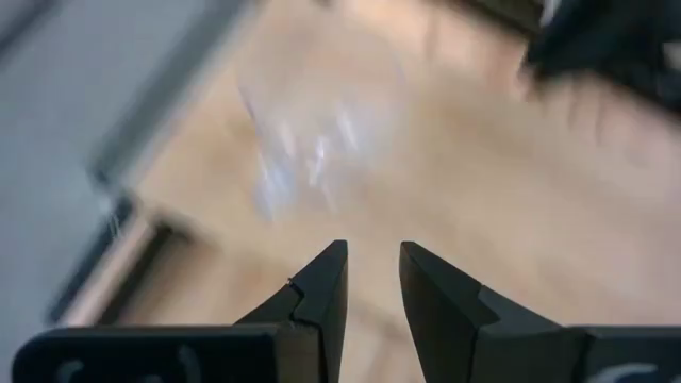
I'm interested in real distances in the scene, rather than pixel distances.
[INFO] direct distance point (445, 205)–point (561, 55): 116mm
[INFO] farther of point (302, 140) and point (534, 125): point (534, 125)
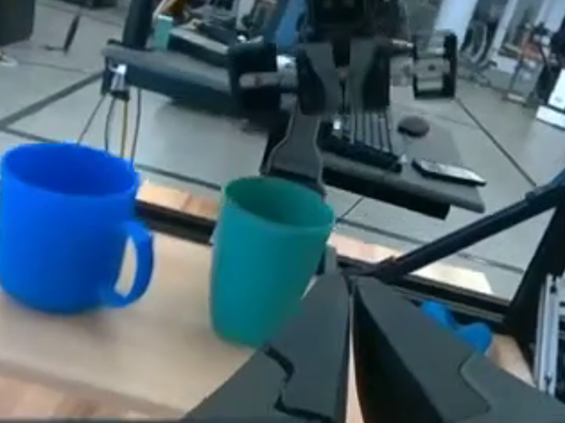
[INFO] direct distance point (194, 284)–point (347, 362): 375mm
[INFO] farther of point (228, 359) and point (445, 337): point (228, 359)
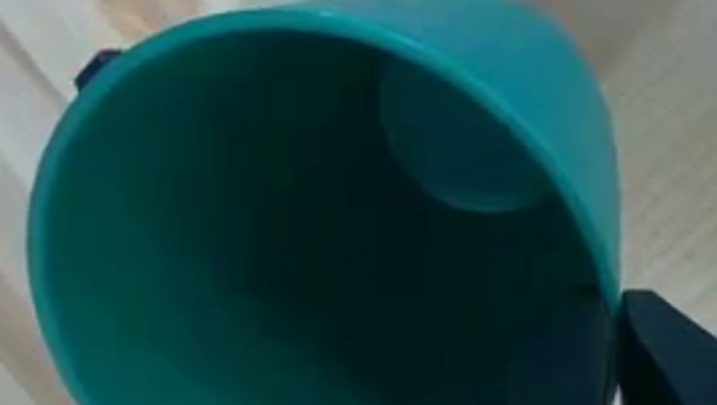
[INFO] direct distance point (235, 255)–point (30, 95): 347mm
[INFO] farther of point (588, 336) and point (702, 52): point (702, 52)
